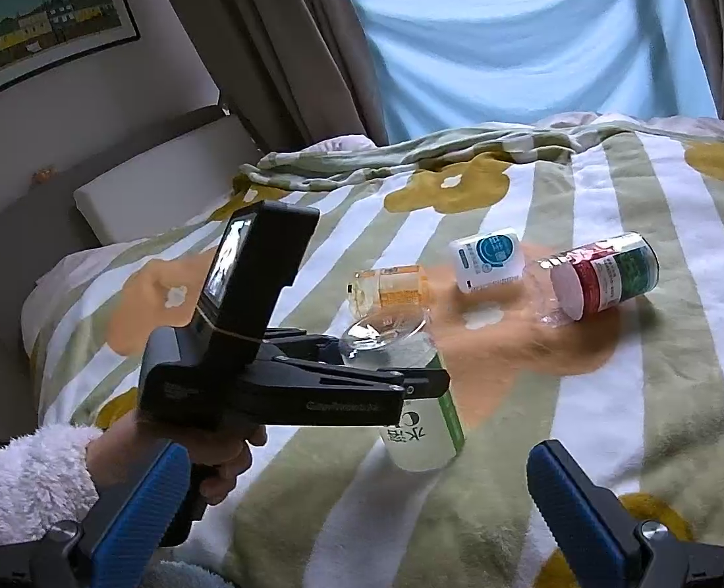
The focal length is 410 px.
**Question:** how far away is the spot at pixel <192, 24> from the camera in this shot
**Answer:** Maybe 44.5 in.

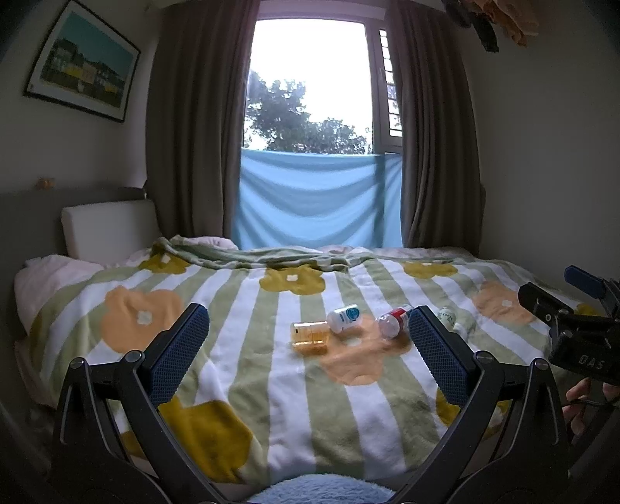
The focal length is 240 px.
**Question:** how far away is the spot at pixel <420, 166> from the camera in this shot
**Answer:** Maybe 52.8 in.

